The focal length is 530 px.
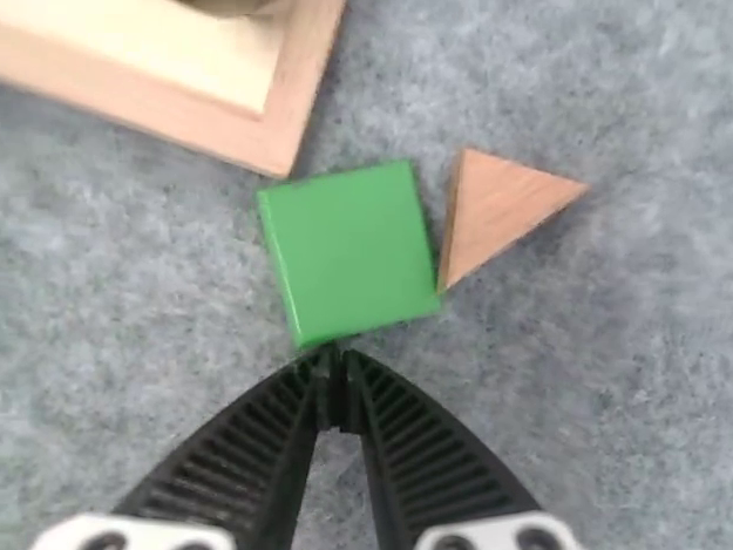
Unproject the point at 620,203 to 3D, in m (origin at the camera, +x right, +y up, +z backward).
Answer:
(0.067, 0.019, -0.138)

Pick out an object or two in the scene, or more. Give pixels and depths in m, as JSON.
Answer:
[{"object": "green square", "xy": [346, 251], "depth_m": 0.117}, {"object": "tan triangle", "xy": [495, 211], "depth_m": 0.123}]

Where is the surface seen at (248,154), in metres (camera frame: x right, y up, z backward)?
(-0.025, 0.026, -0.113)

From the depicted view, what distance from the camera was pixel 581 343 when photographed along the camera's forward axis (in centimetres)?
13.7

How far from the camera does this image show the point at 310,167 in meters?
0.12

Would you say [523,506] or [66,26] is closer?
[523,506]

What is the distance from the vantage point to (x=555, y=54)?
0.440 feet

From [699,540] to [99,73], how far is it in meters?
0.19

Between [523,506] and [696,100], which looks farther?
[696,100]

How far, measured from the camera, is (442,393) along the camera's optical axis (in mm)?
131

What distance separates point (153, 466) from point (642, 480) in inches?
4.95

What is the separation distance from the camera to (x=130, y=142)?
0.382 ft

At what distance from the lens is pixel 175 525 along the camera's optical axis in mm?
75

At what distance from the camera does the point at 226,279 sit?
0.397 feet

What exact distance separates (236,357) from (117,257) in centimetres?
3.4

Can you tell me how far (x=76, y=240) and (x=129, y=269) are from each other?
0.01 m

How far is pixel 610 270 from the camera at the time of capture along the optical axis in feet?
0.45

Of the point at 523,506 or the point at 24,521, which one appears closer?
the point at 523,506
